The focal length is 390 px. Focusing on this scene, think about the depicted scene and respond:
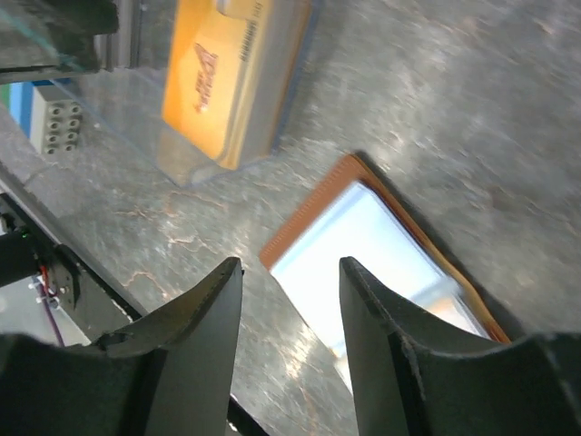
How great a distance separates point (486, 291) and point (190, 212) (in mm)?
207

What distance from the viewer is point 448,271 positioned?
18.0 cm

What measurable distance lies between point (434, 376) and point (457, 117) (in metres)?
0.135

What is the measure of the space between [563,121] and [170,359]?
0.496ft

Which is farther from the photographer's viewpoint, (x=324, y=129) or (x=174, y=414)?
(x=324, y=129)

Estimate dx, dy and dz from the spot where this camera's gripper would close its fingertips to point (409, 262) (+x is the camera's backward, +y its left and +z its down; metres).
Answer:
(-0.035, -0.056, 0.003)

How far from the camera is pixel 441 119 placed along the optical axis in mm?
165

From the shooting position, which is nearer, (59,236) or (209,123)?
(209,123)

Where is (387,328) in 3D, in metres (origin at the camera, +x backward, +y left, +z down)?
(-0.081, -0.020, 0.023)

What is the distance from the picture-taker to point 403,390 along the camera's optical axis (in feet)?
0.219

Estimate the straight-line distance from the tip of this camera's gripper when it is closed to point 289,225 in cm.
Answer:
8.5

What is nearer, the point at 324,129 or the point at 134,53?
the point at 324,129

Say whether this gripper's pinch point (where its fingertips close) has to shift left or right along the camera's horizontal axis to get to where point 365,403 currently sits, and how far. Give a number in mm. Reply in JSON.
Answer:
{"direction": "right", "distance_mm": 20}

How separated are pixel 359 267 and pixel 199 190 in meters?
0.180

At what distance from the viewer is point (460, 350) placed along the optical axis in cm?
6.4

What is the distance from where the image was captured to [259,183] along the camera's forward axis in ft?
0.796

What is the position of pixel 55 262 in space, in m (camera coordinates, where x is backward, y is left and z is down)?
(-0.485, 0.291, 0.055)

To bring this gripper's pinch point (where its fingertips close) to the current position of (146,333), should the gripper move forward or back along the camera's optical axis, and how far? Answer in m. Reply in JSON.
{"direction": "back", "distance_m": 0.072}

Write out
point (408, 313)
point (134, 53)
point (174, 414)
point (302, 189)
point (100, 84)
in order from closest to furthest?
point (174, 414) → point (408, 313) → point (302, 189) → point (134, 53) → point (100, 84)

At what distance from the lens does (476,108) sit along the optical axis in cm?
15.5

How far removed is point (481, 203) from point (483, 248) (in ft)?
0.067

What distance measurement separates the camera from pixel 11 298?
712 mm

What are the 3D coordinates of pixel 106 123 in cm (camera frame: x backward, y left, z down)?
(-33.1, 15.5, -7.9)

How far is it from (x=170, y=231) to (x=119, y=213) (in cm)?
7.8

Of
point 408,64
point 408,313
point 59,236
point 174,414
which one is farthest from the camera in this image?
point 59,236

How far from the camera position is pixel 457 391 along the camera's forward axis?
1.96 inches

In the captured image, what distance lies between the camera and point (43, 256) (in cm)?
50.4
